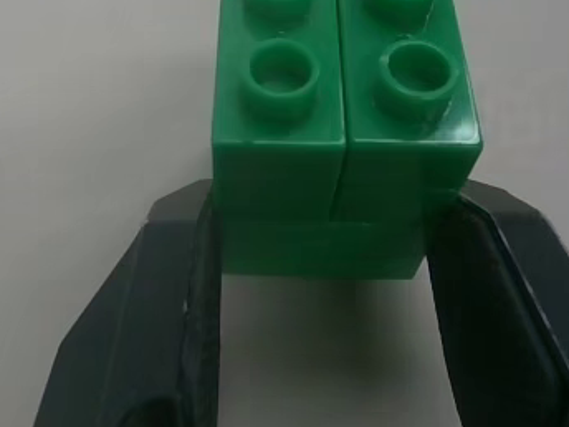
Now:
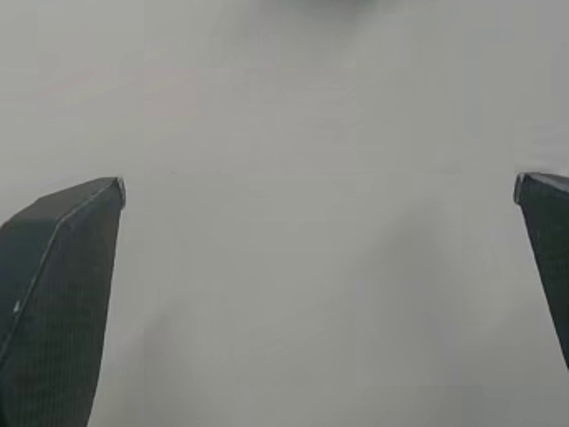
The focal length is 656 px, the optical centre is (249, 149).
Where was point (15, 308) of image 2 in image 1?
on the gripper
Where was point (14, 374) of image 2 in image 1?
on the gripper
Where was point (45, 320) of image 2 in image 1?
on the gripper
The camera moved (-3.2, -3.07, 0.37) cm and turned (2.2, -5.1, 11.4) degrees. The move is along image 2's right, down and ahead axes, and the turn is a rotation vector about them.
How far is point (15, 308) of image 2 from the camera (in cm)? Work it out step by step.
In image 1: it moves with the camera, so can't triangulate
Depth by eye ≈ 6.3 cm
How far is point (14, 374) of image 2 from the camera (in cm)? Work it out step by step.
In image 1: it moves with the camera, so can't triangulate
Depth by eye ≈ 6.0 cm
